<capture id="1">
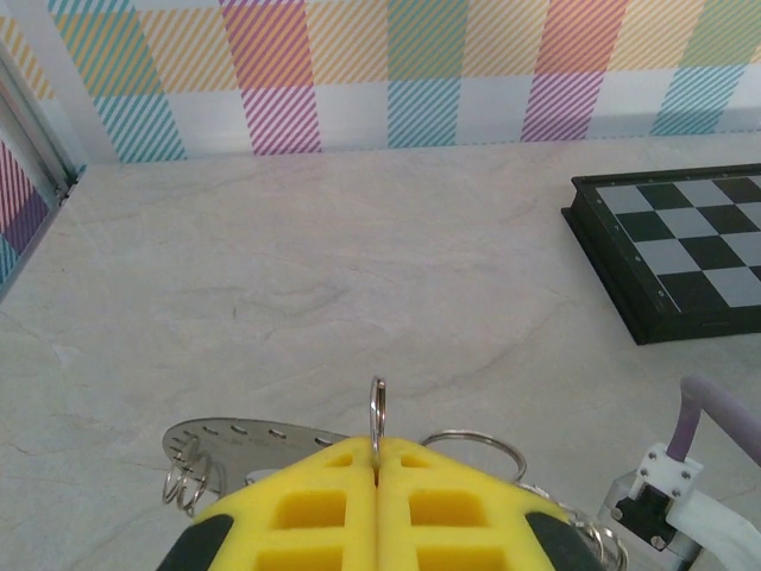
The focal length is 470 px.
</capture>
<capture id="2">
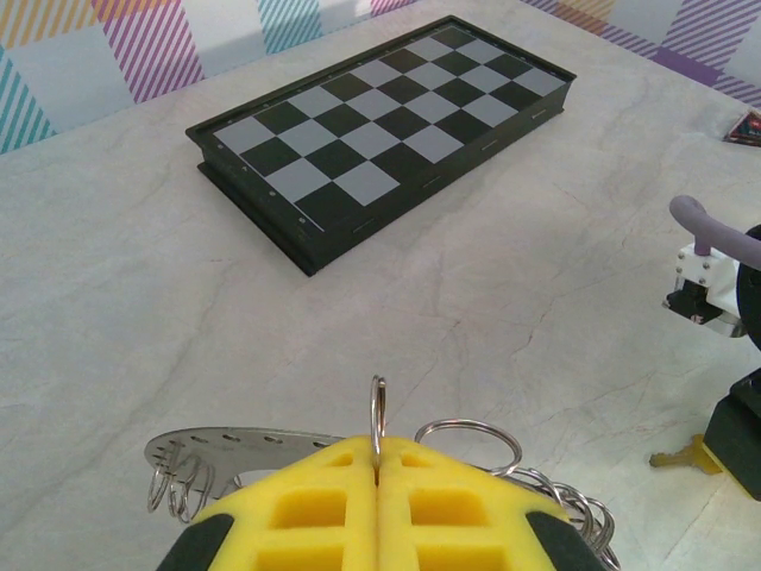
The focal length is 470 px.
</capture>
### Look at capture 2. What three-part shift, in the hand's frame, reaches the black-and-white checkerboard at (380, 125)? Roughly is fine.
Right by 7 mm, up by 18 mm, forward by 381 mm.

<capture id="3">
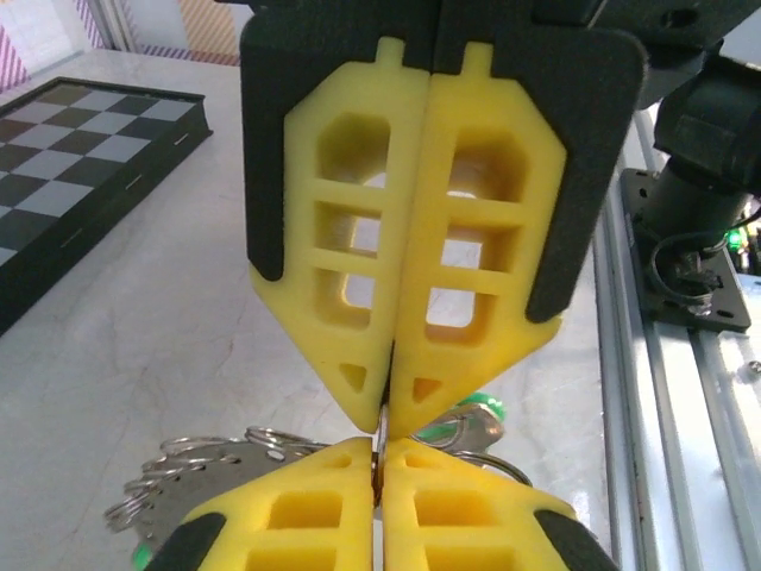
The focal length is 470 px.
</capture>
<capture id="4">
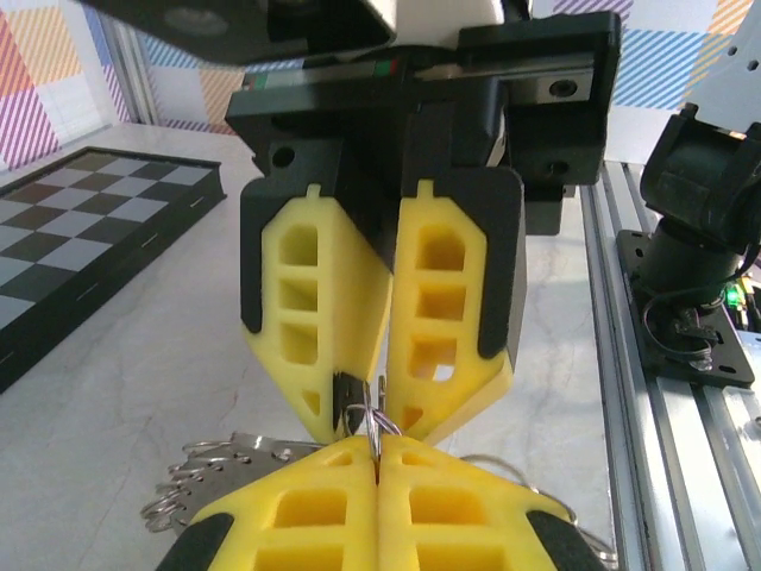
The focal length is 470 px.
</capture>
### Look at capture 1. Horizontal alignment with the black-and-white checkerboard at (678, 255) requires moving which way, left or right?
Right.

